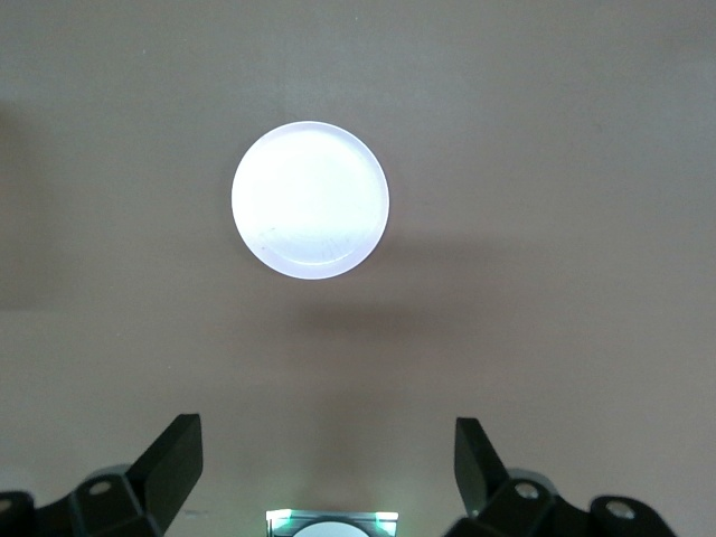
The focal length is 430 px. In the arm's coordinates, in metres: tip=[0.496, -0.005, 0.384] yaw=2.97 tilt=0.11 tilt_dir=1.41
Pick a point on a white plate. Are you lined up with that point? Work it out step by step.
White plate: at (309, 192)
Where the gripper would land: (348, 248)
Gap right in the picture ≈ -0.044 m
Gap up in the picture ≈ 0.068 m
Picture right, in the arm's axes = (cos(yaw), sin(yaw)) = (cos(2.97), sin(2.97)) = (-0.985, 0.171)
Picture up, in the arm's axes = (-sin(yaw), cos(yaw)) = (-0.171, -0.985)
Move = gap right · picture right + gap up · picture up = -0.044 · (-0.985, 0.171) + 0.068 · (-0.171, -0.985) = (0.032, -0.075) m
Goal = tip + move = (0.496, -0.005) + (0.032, -0.075) = (0.528, -0.080) m
Distance to move = √(0.032² + (-0.075)²) = 0.082 m
Lined up (within 0.02 m)? 0.082 ≥ 0.02, so no
